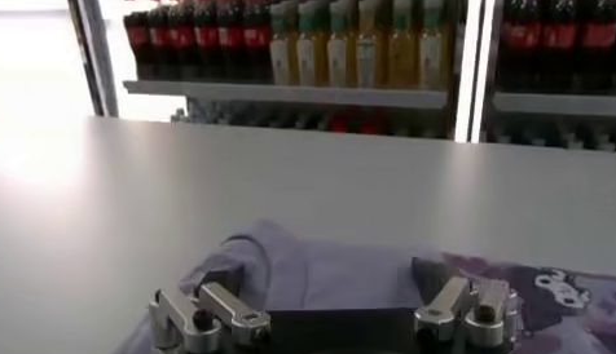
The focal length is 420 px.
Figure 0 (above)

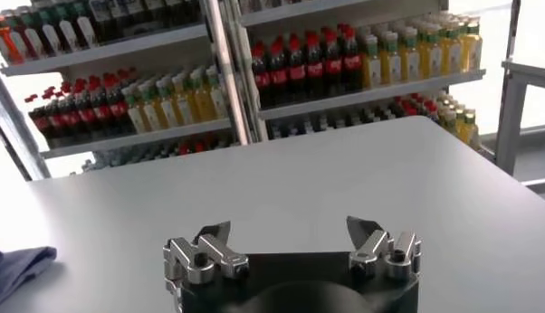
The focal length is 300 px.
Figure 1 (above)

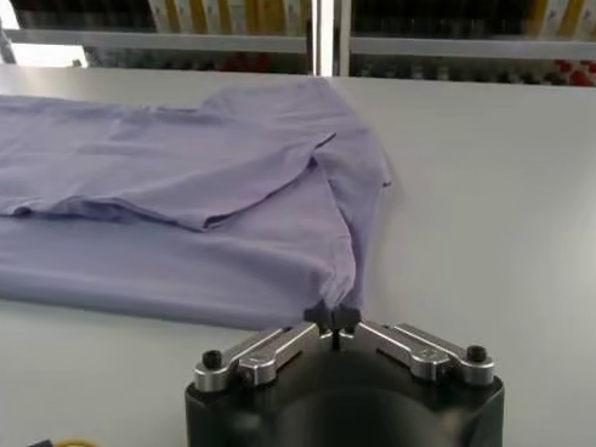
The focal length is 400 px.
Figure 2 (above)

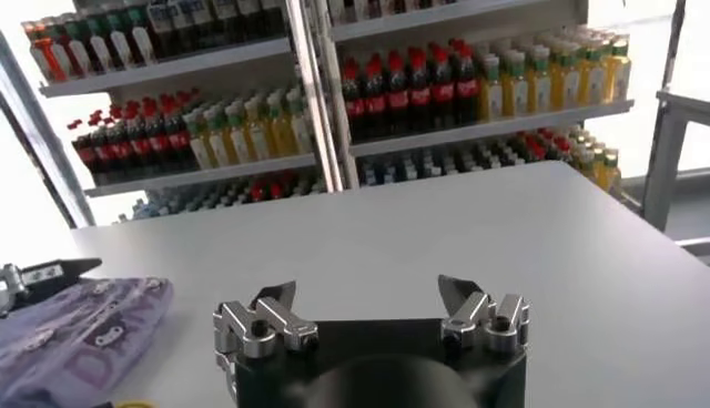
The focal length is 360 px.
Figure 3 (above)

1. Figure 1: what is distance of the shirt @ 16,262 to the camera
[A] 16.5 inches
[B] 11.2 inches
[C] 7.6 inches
A
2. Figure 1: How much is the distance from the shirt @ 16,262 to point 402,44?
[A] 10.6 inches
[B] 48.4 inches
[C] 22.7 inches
B
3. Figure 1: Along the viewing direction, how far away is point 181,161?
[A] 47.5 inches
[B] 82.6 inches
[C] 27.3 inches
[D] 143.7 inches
C
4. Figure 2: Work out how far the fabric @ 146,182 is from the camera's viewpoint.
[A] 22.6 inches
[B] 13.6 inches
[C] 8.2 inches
B
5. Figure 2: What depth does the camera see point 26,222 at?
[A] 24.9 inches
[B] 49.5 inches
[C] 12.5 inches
C
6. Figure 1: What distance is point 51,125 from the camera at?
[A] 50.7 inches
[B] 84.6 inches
A
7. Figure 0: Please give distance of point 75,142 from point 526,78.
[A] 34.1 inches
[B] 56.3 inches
A
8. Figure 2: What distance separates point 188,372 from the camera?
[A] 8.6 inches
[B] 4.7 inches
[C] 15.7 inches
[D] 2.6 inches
A
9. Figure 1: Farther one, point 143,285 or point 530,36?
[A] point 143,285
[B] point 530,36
B
